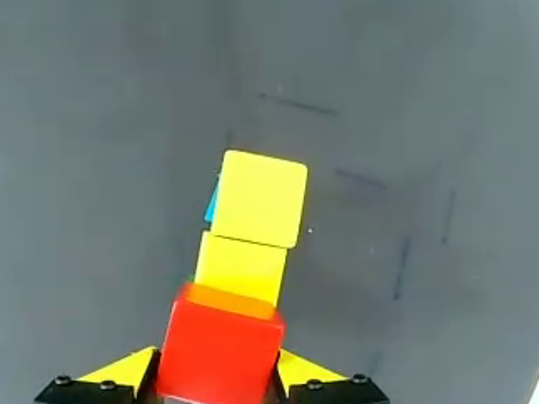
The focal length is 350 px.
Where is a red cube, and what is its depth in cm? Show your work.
Position in the image: (222, 336)
Endpoints: (165, 336), (274, 363)
Span in pixels = sqrt((274 - 165)^2 + (363 - 336)^2) = 112 px
Actual span: about 3.0 cm
Depth = focal length * actual span / span in pixels = 350 * 3.0 / 112 = 9.4 cm
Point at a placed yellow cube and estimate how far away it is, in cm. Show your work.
Position in the image: (259, 189)
Endpoints: (218, 192), (302, 207)
Span in pixels = sqrt((302 - 218)^2 + (207 - 192)^2) = 85 px
Actual span: about 3.0 cm
Depth = focal length * actual span / span in pixels = 350 * 3.0 / 85 = 12.4 cm
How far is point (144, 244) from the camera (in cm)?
20.7
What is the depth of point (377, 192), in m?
0.21
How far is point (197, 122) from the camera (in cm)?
20.7
